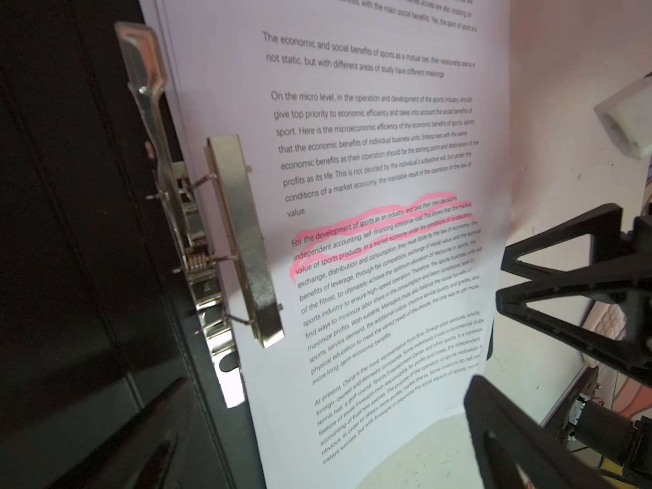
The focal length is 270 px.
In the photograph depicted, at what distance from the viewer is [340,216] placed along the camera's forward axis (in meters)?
0.139

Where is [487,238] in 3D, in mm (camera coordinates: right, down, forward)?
(127, -5, 217)

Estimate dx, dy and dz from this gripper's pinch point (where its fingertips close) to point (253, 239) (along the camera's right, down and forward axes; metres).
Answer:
(-0.023, -0.051, -0.001)

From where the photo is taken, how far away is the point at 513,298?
0.570 ft

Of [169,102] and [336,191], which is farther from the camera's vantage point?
[336,191]

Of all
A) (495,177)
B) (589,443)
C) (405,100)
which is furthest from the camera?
(589,443)

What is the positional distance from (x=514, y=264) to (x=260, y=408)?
0.213 metres

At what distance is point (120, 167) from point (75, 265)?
3.3 centimetres

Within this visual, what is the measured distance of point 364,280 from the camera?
0.155 metres

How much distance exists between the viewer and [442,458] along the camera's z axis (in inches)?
9.75

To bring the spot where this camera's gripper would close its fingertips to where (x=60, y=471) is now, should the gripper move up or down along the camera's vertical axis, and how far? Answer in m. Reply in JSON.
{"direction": "down", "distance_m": 0.023}

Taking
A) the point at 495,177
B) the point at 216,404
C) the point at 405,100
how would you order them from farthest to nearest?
the point at 495,177 → the point at 405,100 → the point at 216,404

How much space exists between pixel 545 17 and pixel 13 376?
1.182 ft

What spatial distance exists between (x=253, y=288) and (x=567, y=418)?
22.48 inches

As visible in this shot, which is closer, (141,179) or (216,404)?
(141,179)

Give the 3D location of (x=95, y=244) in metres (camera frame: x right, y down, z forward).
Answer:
(-0.075, 0.000, 0.088)

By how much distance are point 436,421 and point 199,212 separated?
0.240 metres

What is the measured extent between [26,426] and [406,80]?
20.4cm

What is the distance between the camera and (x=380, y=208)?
0.152 metres

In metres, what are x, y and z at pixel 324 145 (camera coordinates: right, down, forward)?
(-0.001, -0.043, 0.127)

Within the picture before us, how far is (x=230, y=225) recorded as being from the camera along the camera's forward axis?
9.0 centimetres

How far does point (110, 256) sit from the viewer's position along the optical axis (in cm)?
9.1

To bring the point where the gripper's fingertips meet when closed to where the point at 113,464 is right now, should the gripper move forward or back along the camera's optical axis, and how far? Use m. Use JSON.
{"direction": "back", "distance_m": 0.034}

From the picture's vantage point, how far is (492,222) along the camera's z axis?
218mm

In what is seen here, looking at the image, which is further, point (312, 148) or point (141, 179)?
point (312, 148)

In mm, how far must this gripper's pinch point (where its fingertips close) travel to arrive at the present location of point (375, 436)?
121

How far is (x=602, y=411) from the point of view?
413 millimetres
